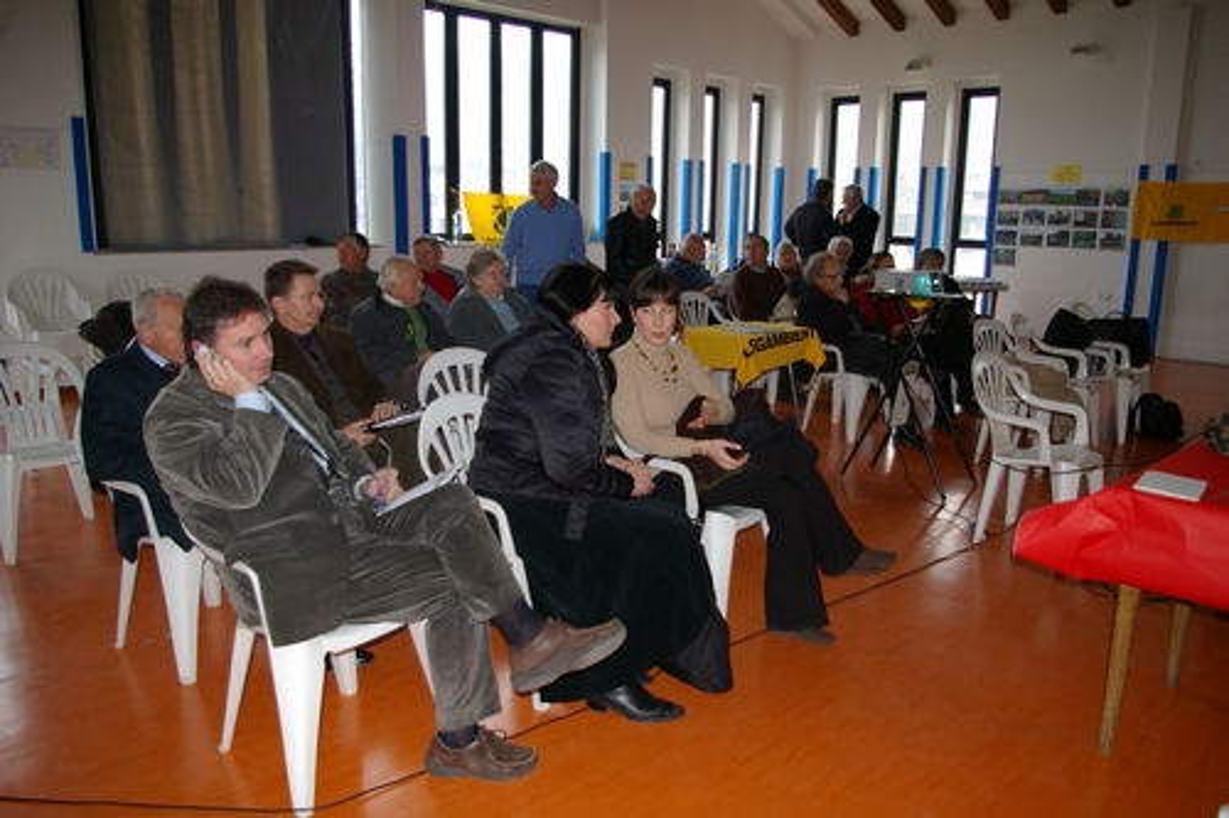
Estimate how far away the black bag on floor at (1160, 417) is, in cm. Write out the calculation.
Edge pixels: (1130, 417), (1183, 417)
True span: about 32.9 cm
Span in the image = 1183 - 1130 = 53 px
Focal length: about 930 px
Distance from the camera = focal length * true span / span in the image = 930 * 32.9 / 53 = 577.3 cm
